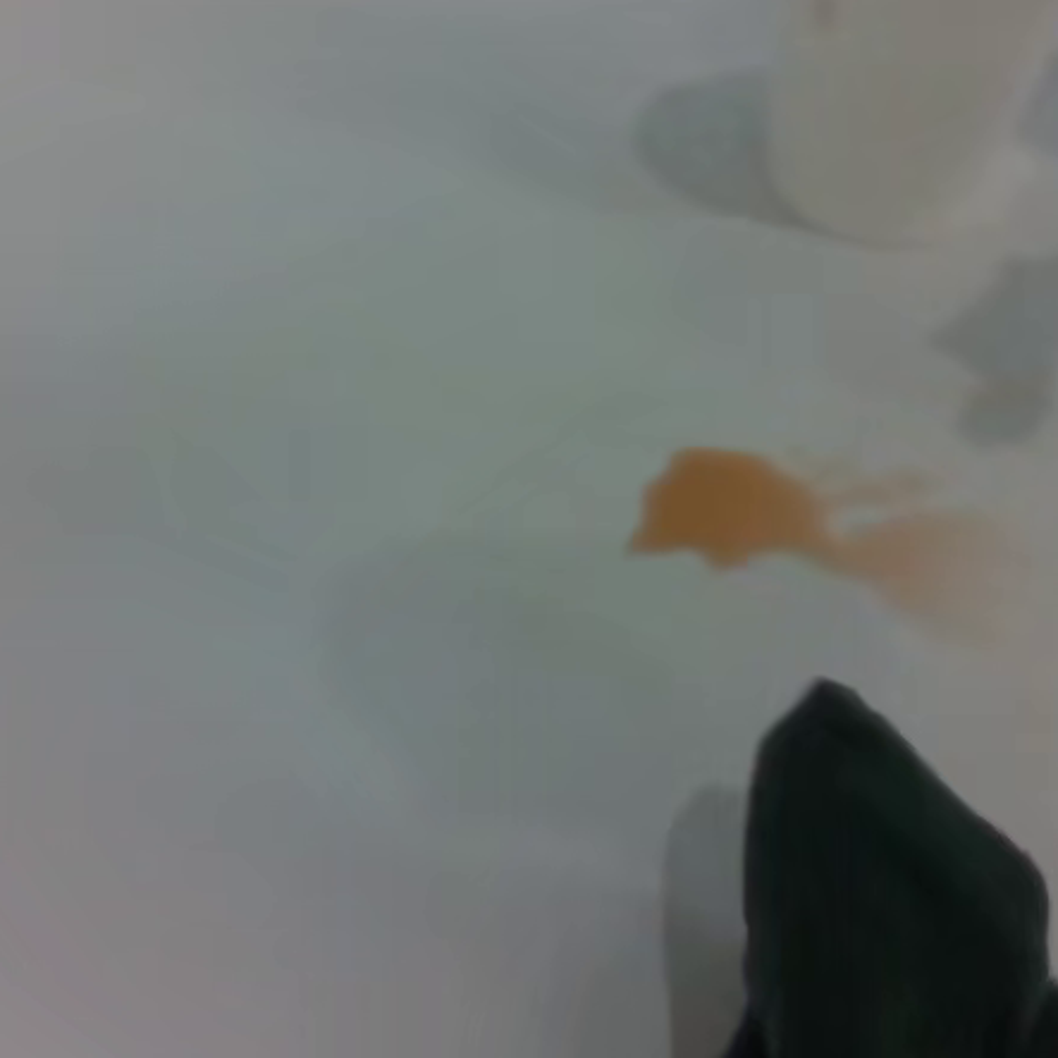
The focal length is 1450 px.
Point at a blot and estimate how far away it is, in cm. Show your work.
Position in the image: (732, 507)
Opposite edges: (657, 480), (999, 572)
Apparent size = √((999 − 657)² + (572 − 480)²) = 354 px
Actual size ≈ 6.8 cm
Depth = focal length × actual size / apparent size = 1450 × 6.8 / 354 = 27.9 cm
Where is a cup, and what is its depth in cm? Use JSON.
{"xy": [918, 68], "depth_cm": 31.8}
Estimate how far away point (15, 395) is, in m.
0.315
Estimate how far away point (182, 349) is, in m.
0.327
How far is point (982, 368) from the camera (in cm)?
32.7
